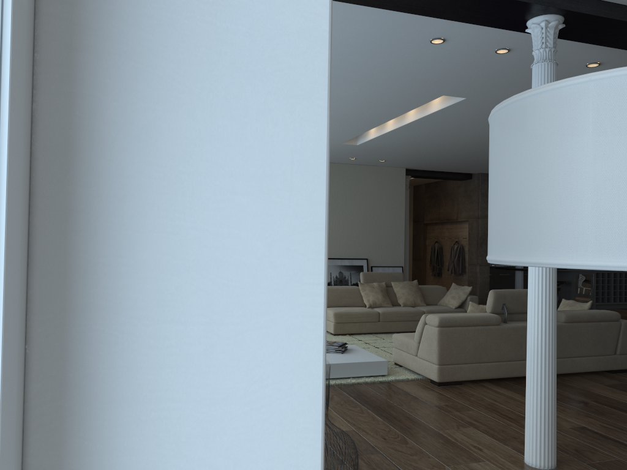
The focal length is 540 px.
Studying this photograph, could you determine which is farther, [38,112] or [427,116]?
[427,116]

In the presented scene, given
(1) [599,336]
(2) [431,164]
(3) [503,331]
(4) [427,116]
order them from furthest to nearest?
1. (2) [431,164]
2. (4) [427,116]
3. (1) [599,336]
4. (3) [503,331]

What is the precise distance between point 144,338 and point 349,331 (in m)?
7.84

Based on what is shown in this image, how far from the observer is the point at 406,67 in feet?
15.9

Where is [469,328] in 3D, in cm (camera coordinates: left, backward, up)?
(-159, -551, -95)

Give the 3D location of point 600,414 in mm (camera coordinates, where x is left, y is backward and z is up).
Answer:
(-2429, -4598, -1522)

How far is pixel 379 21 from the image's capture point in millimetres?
3868

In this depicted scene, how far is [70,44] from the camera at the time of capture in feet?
1.87

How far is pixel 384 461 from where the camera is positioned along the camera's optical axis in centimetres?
351

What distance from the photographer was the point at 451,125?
7.13 metres

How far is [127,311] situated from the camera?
1.92ft

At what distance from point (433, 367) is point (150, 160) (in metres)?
5.26

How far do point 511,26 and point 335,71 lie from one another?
1.75m

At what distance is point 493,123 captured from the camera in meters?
1.28

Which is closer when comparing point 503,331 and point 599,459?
point 599,459

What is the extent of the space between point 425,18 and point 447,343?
3.11 meters

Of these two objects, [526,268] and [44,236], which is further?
[526,268]

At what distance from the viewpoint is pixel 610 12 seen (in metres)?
3.51

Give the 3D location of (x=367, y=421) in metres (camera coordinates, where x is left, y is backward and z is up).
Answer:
(-0.42, -4.29, -1.48)

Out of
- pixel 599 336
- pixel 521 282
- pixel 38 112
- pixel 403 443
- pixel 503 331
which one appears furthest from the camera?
pixel 521 282

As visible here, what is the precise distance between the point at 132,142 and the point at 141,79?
0.07 metres

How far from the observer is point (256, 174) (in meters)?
0.63

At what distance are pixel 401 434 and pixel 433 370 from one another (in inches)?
61.2
